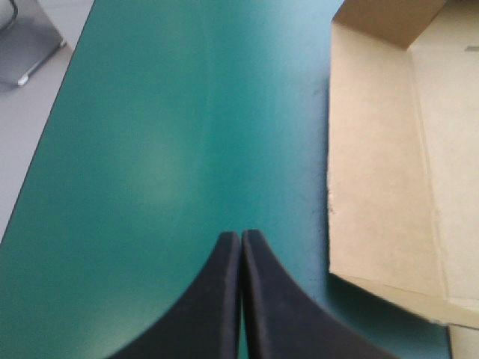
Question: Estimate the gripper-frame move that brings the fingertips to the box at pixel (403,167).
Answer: right: 152 mm / down: 55 mm / forward: 214 mm

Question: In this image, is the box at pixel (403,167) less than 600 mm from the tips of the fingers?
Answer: yep

